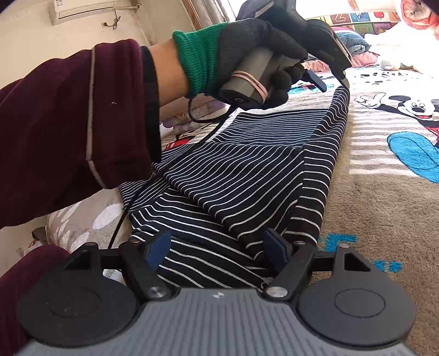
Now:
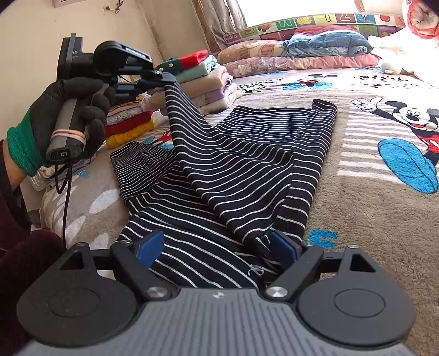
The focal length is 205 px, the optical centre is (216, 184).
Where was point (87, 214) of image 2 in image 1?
[90, 230]
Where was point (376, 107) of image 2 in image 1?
[381, 103]
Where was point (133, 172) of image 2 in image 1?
[136, 185]
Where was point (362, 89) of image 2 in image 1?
[364, 87]
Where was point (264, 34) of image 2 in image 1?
hidden
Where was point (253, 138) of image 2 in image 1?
[259, 144]
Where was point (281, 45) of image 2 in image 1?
hidden
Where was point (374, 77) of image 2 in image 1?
[375, 74]
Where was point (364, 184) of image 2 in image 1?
[378, 180]
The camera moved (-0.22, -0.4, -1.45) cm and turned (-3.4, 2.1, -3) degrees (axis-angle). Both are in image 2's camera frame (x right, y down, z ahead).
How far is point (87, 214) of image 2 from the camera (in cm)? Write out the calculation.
Same point in image 1: (90, 230)
Lens distortion: too large to triangulate
Depth: about 31.7 cm
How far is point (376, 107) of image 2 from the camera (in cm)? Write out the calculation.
Same point in image 1: (381, 103)
Lens distortion: too large to triangulate
Depth: about 31.4 cm
